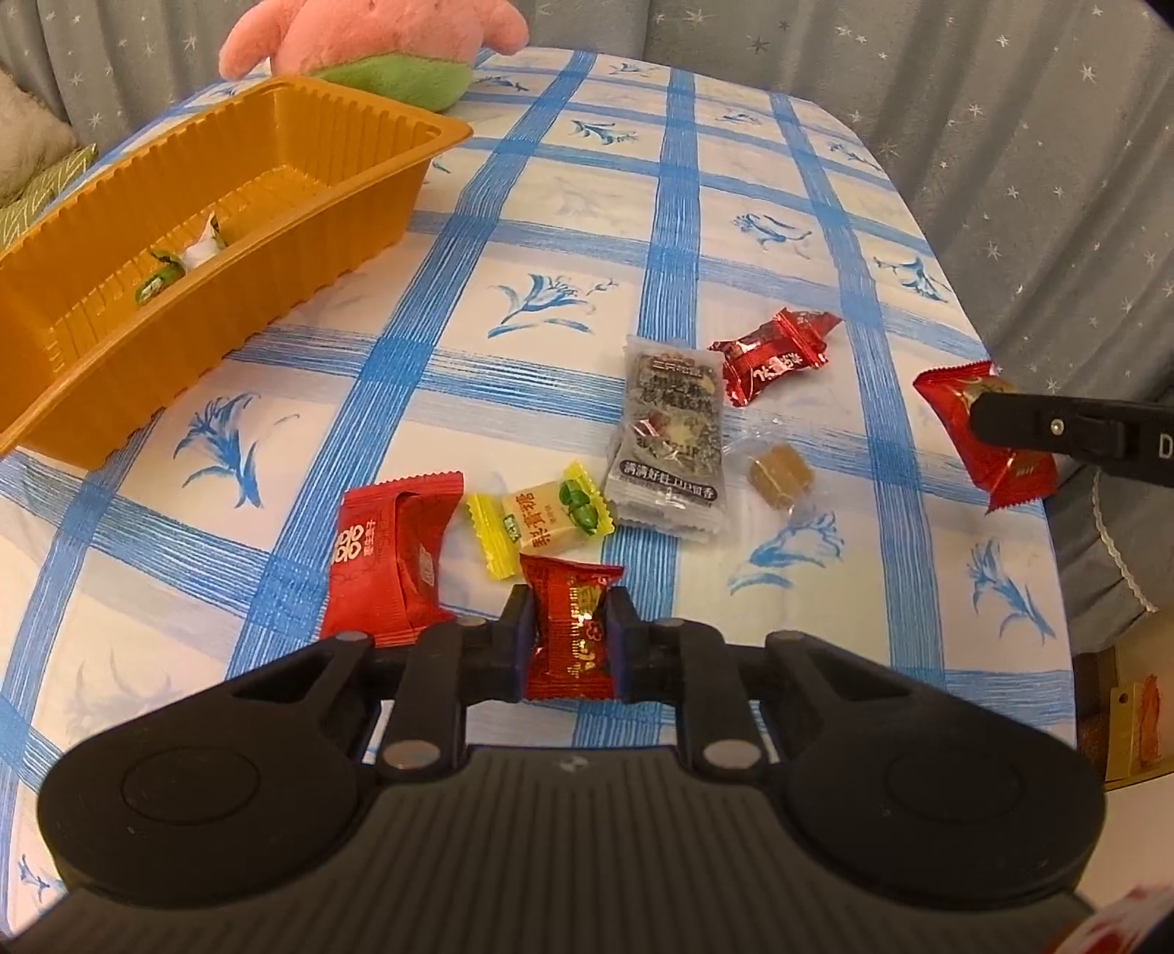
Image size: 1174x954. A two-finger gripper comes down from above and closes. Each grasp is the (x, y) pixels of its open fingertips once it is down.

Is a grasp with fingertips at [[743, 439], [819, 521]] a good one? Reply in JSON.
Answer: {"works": true}

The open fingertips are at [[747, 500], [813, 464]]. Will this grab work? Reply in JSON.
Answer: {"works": true}

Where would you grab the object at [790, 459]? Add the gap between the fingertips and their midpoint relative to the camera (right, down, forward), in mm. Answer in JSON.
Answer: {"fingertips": [[746, 506], [811, 456]], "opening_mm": 43, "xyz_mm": [84, 6, 211]}

